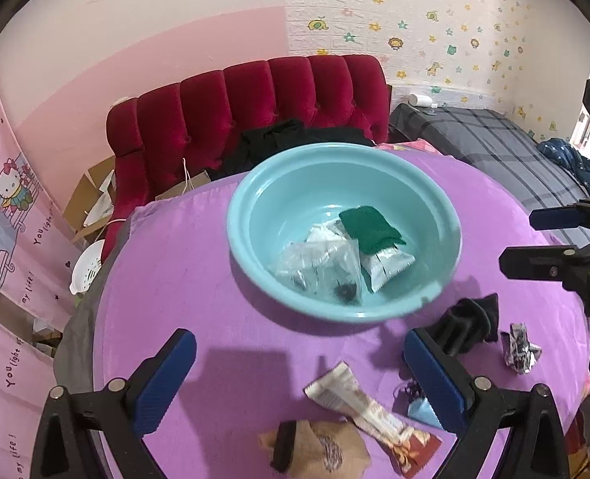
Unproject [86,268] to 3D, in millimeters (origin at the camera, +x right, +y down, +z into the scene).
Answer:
(-828, 93, 732)

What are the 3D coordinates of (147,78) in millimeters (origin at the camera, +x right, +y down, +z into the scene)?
(-617, -697, 755)

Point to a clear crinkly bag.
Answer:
(322, 268)

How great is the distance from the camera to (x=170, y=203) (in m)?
0.421

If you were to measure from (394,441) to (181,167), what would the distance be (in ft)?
3.388

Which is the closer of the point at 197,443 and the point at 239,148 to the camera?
the point at 197,443

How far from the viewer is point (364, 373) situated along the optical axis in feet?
0.783

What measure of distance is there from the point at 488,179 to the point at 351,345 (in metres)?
0.486

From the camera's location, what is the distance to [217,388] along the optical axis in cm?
23.1

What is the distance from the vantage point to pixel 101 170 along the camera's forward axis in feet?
3.084

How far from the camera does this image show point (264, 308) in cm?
29.5

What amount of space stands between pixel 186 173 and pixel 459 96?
1682 millimetres

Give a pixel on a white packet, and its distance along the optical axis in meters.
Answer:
[388,264], 0.291 meters

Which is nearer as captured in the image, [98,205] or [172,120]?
[172,120]

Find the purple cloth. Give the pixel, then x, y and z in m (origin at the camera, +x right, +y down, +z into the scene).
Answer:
[172,270], at (-0.178, 0.043, 0.330)

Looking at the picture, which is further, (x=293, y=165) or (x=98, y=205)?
(x=98, y=205)

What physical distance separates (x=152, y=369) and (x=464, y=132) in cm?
144.9

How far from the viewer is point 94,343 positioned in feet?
0.810

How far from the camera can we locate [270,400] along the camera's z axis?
0.224m

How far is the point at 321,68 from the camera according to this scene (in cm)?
87.7
